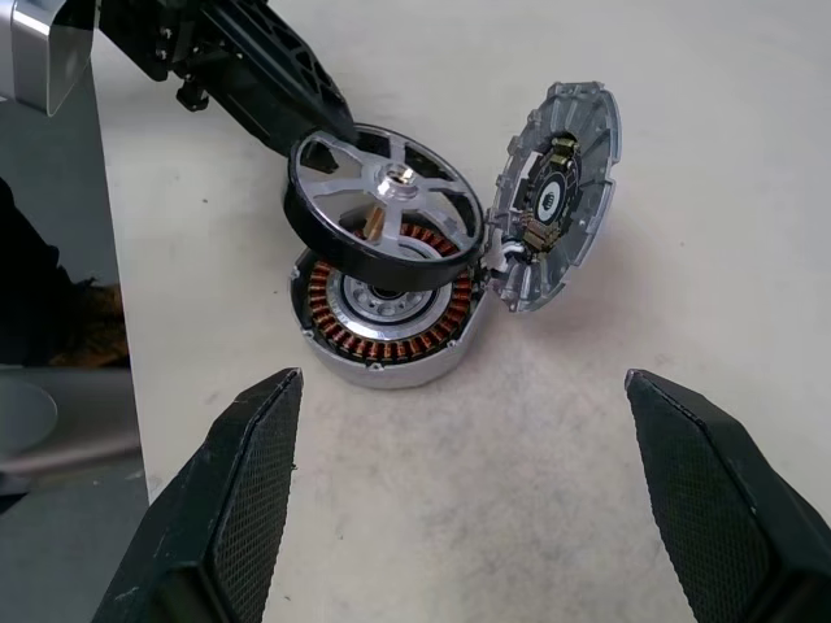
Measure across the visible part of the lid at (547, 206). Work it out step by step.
True size ≈ 8.7 cm
Endpoints: (512, 310), (591, 82)
Apparent size = √((591 - 512)² + (310 - 82)²) = 241 px
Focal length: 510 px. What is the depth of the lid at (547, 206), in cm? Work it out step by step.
Depth = focal length · true size / apparent size = 510 · 8.7 / 241 = 18.4 cm
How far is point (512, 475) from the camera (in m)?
0.205
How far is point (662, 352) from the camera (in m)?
0.229
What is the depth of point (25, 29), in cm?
15.0
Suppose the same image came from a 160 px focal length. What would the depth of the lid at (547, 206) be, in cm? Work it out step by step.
Depth = focal length · true size / apparent size = 160 · 8.7 / 241 = 5.8 cm
